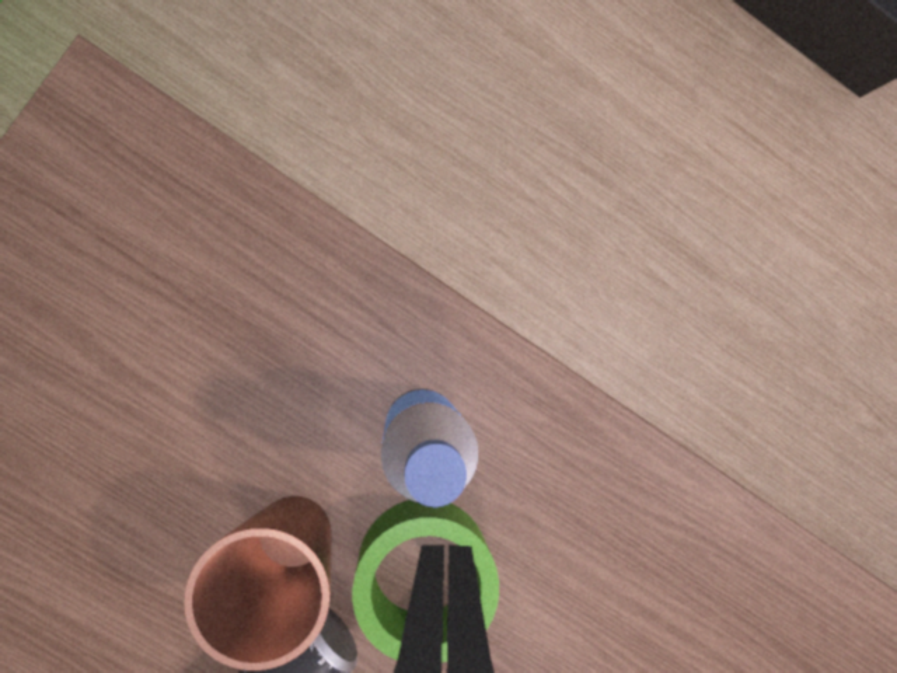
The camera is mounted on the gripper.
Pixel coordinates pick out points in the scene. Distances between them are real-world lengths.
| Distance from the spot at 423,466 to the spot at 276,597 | 0.188 m |
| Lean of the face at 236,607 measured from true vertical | 6 degrees |
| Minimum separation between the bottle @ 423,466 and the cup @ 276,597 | 0.058 m |
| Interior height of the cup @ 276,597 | 0.103 m |
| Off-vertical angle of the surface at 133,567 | 90 degrees |
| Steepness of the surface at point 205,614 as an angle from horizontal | 85 degrees |
